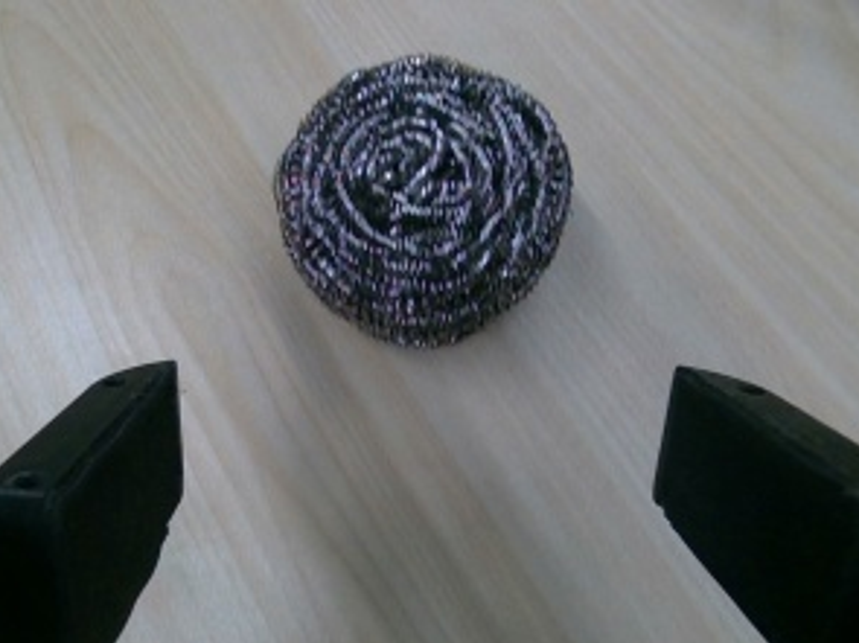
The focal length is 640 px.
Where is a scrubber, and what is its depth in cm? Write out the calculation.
Pixel: (420, 199)
Edge pixels: (304, 117), (539, 274)
Span in pixels = sqrt((539 - 304)^2 + (274 - 117)^2) = 283 px
Real span ≈ 5.8 cm
Depth = focal length * real span / span in pixels = 640 * 5.8 / 283 = 13.1 cm
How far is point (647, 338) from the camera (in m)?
0.152
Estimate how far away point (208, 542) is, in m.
0.147
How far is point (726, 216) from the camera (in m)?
0.157
